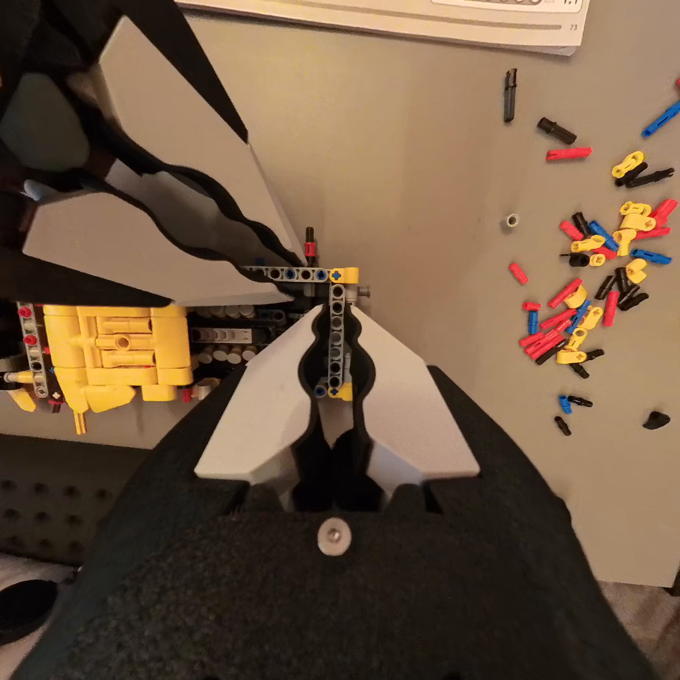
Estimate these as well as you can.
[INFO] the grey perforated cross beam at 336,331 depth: 0.149 metres.
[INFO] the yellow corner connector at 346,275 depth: 0.149 metres.
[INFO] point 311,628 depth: 0.040 metres.
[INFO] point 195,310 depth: 0.151 metres.
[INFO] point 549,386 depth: 0.208 metres.
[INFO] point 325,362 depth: 0.153 metres.
